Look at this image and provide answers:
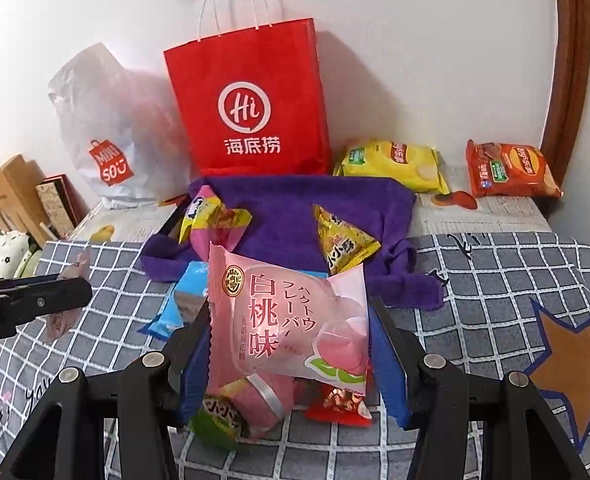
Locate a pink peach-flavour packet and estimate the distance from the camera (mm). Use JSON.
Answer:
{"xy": [288, 318], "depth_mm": 101}

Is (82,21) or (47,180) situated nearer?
(82,21)

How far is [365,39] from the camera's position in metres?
0.399

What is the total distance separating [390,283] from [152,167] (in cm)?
42.9

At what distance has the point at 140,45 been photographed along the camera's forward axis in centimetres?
43.3

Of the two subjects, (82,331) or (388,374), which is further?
(82,331)

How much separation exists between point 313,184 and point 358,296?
367mm

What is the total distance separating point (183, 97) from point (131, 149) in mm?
128

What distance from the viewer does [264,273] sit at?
0.114m

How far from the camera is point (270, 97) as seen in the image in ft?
1.289

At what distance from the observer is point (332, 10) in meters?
0.371

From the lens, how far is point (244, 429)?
0.219 m

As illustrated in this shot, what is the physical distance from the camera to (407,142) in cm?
51.3

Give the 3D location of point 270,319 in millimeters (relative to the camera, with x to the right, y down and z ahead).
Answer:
(-8, 28, 101)

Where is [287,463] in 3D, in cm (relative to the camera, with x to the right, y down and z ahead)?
(-0.6, 18.4, 19.7)

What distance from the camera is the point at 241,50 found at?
34.7cm

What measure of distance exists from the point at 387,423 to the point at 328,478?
7.1cm

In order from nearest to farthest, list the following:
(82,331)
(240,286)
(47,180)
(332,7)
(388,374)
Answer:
1. (388,374)
2. (240,286)
3. (82,331)
4. (332,7)
5. (47,180)

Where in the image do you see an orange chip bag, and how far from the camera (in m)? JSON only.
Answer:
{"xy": [512, 172], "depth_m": 0.412}

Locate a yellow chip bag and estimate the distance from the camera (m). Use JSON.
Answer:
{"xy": [396, 164], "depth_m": 0.455}
